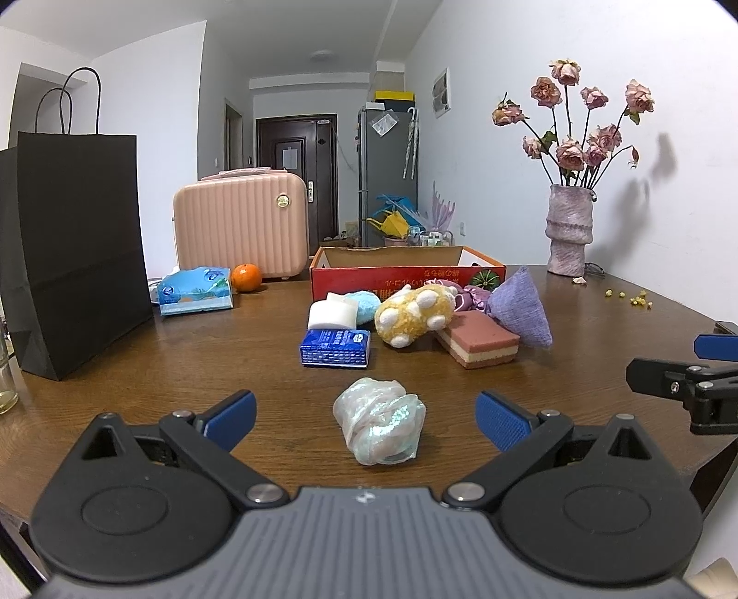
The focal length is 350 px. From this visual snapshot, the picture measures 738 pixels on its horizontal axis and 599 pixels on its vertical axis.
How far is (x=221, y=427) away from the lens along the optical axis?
10.7 cm

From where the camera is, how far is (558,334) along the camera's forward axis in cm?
45.4

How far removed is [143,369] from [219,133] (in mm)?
3448

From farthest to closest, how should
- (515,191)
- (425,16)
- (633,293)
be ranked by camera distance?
(425,16) → (515,191) → (633,293)

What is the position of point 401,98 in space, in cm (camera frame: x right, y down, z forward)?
(34.1, -212.1, 301.3)

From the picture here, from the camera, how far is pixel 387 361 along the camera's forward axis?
0.400 m

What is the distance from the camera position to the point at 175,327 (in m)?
0.495

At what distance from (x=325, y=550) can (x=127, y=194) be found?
600 millimetres

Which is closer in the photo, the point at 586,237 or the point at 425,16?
the point at 586,237

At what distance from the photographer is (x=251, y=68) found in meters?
3.494

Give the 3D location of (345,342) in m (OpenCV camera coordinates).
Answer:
(-0.024, 0.038, 0.384)

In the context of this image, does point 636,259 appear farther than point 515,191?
No

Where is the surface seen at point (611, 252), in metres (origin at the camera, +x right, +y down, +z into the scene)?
(0.750, -0.173, 0.859)

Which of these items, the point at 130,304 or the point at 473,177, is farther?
the point at 473,177

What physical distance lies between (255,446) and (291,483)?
53mm

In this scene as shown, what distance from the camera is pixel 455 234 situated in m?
2.295

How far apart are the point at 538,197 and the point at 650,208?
24.90 inches

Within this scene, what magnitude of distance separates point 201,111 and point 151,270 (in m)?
1.508

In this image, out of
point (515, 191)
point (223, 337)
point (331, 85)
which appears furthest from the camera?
point (331, 85)

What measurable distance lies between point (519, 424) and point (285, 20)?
364.1cm

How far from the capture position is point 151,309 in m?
0.534

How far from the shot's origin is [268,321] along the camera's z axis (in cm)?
51.9

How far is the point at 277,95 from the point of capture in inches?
165.08
